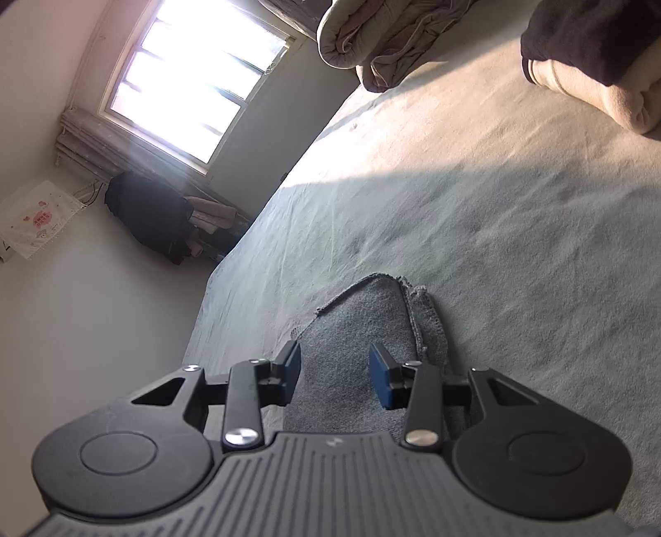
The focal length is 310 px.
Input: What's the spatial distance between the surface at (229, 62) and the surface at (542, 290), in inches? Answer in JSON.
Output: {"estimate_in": 104.9}
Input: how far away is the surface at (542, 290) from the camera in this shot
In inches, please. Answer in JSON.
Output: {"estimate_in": 7.1}
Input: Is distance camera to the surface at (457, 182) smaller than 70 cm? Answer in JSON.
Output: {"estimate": true}
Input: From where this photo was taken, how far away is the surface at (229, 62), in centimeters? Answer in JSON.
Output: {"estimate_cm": 194.8}
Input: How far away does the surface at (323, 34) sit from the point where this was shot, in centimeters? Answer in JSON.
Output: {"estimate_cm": 62.8}
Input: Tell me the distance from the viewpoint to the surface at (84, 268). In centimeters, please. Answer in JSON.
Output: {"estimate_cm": 169.1}
